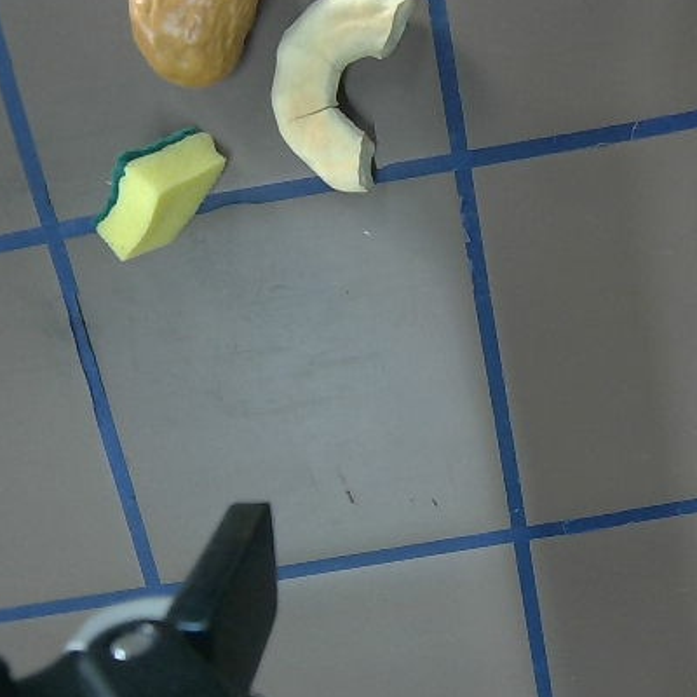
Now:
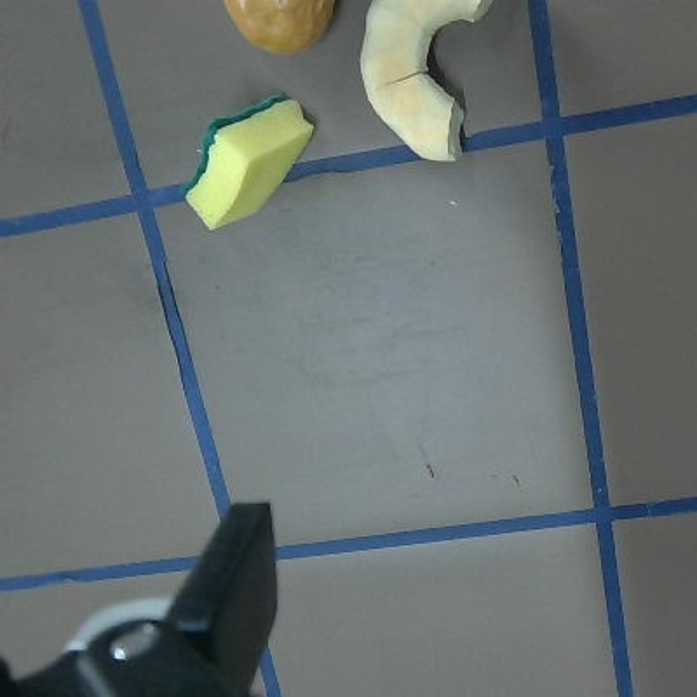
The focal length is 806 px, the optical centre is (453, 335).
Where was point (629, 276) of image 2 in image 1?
[538, 301]
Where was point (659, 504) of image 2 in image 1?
[573, 522]
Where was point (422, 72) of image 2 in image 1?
[332, 106]
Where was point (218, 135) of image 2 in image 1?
[128, 167]
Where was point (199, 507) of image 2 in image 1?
[114, 544]
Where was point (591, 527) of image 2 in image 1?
[509, 547]
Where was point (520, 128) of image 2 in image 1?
[429, 160]
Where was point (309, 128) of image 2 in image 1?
[221, 160]
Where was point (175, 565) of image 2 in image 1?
[92, 602]
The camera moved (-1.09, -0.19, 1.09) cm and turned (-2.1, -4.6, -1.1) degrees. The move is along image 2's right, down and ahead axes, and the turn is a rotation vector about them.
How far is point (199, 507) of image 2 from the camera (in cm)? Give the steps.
Same point in image 1: (114, 544)
Lens distortion: small
Corrected for the turn = (114, 544) rotated by (2.1, 4.6, 1.1) degrees = (187, 501)
Shift in x = 187 - 199 = -12 px
Pixels from centre = 187 - 453 = -266 px
Depth = (focal length * move right - pixels from centre * move ahead) / shift = (806 * (-1.09) - (-266) * 1.09) / (-12) = (-878.54 - (-289.94)) / (-12) = -588.6 / (-12) = 49.1 cm
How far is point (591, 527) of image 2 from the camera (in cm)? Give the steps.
Same point in image 1: (509, 547)
Lens distortion: small
Corrected for the turn = (509, 547) rotated by (2.1, 4.6, 1.1) degrees = (570, 519)
Shift in x = 570 - 591 = -21 px
Pixels from centre = 570 - 453 = 117 px
Depth = (focal length * move right - pixels from centre * move ahead) / shift = (806 * (-1.09) - 117 * 1.09) / (-21) = (-878.54 - 127.53) / (-21) = -1006.07 / (-21) = 47.9 cm
